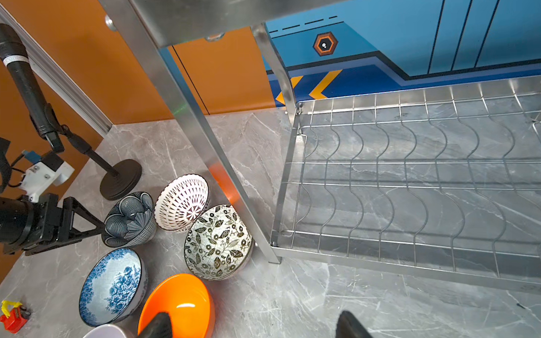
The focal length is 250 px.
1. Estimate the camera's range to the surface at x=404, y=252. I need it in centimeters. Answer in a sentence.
Along the camera's viewing axis, the surface at x=404, y=252 is 35.4 cm out.
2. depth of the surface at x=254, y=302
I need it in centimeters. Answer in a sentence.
The distance from the camera to the surface at x=254, y=302 is 36.2 cm.
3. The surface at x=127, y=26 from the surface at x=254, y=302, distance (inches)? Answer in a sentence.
Measured in 3D, the distance from the surface at x=127, y=26 to the surface at x=254, y=302 is 13.7 in.
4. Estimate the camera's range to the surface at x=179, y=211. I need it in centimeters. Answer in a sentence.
The depth of the surface at x=179, y=211 is 48.0 cm.
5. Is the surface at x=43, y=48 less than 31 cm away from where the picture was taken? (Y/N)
N
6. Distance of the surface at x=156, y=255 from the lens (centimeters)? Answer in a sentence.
The surface at x=156, y=255 appears at a camera distance of 45.8 cm.
